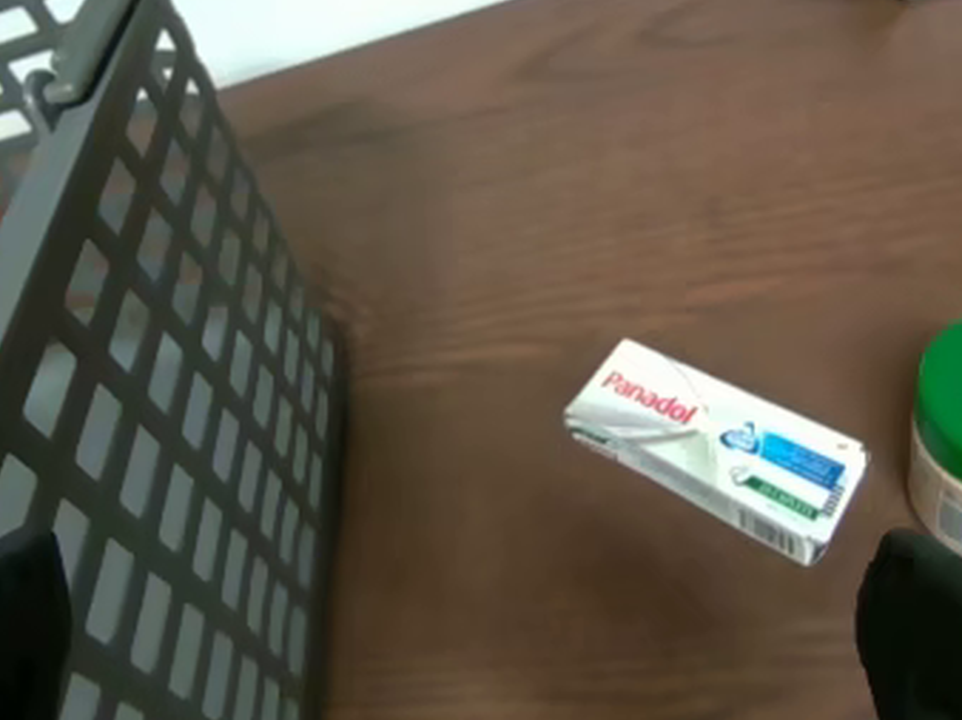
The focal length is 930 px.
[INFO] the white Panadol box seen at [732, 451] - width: 0.052 m
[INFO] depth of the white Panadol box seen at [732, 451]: 0.387 m
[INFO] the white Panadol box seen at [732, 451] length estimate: 0.121 m
